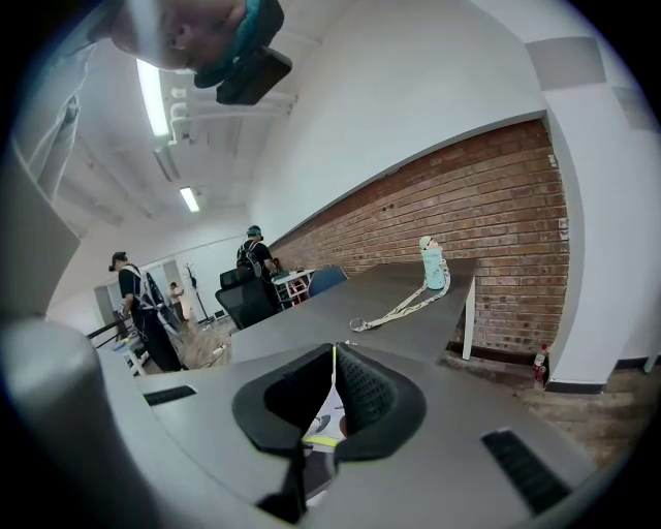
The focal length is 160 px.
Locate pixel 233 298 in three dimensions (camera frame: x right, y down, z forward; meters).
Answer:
(-1.127, 0.383, 1.618)

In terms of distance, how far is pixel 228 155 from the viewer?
246.2cm

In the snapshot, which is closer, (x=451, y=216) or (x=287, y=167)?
(x=451, y=216)

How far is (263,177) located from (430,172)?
3184 millimetres

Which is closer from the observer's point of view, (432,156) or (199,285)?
(432,156)

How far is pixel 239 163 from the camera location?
2845mm

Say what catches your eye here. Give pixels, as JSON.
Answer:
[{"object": "book", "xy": [321, 424]}]

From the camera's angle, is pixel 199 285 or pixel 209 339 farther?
pixel 199 285

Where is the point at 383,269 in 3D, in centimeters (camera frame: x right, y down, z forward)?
(44.4, 3.5, 128.8)

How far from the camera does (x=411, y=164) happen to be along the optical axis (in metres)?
0.982

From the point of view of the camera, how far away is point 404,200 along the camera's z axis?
1.131 m

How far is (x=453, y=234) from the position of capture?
2.986 ft

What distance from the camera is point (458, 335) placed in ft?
3.371

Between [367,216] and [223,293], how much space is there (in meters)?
1.794

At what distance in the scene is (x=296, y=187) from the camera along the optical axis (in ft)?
6.654

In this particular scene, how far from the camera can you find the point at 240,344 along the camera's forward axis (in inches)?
25.07

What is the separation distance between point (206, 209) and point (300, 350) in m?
5.938

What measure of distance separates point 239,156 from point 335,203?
8.925ft
